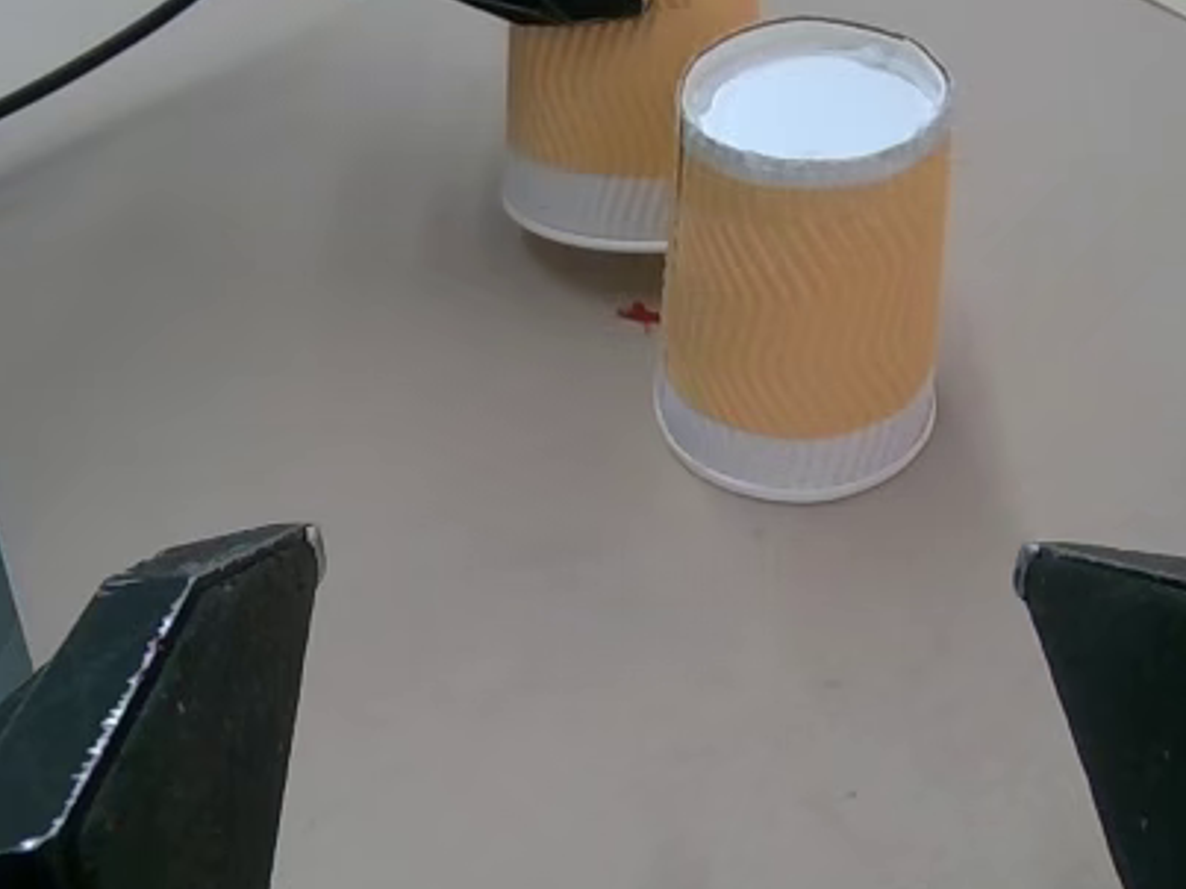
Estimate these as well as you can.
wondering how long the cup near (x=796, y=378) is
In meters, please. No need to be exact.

0.10 m

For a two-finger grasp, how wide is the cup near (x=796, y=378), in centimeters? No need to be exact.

6 cm

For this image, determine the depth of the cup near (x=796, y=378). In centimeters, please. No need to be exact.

24 cm

